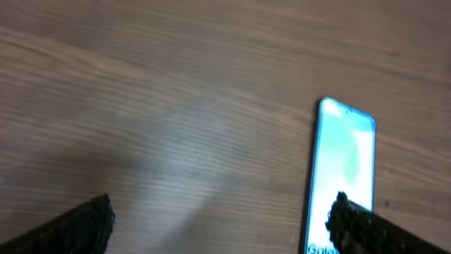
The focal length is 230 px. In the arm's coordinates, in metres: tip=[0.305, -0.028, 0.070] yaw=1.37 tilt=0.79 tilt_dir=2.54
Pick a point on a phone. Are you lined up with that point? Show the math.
Phone: pixel (345, 137)
Where the gripper would land if lowered straight down: (184, 199)
Offset right in the picture ≈ 0.157 m
Offset up in the picture ≈ 0.059 m
Picture right, in the arm's axes = (cos(yaw), sin(yaw)) = (cos(1.37), sin(1.37)) = (0.199, 0.980)
Picture up, in the arm's axes = (-sin(yaw), cos(yaw)) = (-0.980, 0.199)
Move = offset right × picture right + offset up × picture up = 0.157 × (0.199, 0.980) + 0.059 × (-0.980, 0.199) = (-0.027, 0.166) m
Target = tip + move = (0.305, -0.028) + (-0.027, 0.166) = (0.278, 0.138) m
Length of the move = √((-0.027)² + 0.166²) = 0.168 m
Lined up (within 0.02 m)? 0.168 ≥ 0.02, so no
